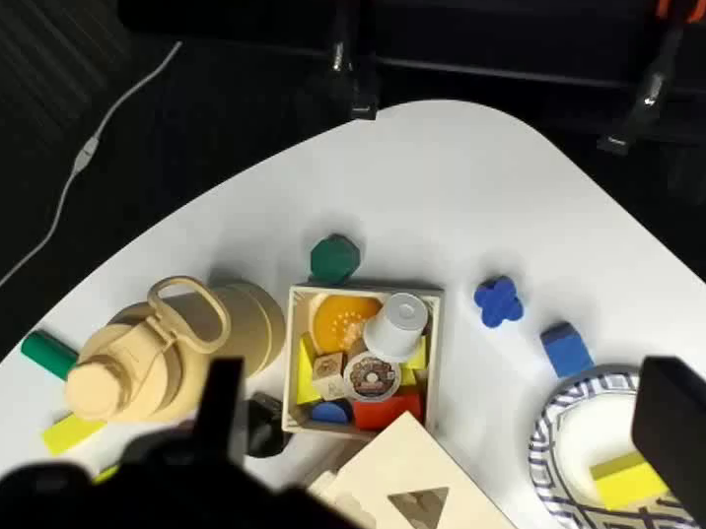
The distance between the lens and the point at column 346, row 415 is 66.1cm.
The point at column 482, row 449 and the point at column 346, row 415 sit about 13.3cm from each other.
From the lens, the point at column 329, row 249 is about 65.3cm away.
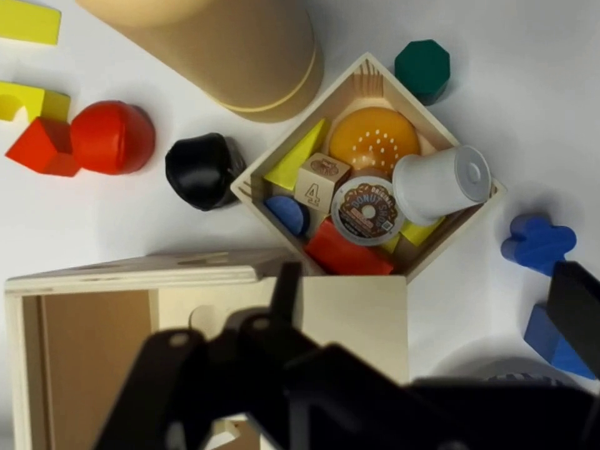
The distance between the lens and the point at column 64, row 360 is 28.9cm.
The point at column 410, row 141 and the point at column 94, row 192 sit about 27.1cm from each other.
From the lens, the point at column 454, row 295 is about 35.8cm away.
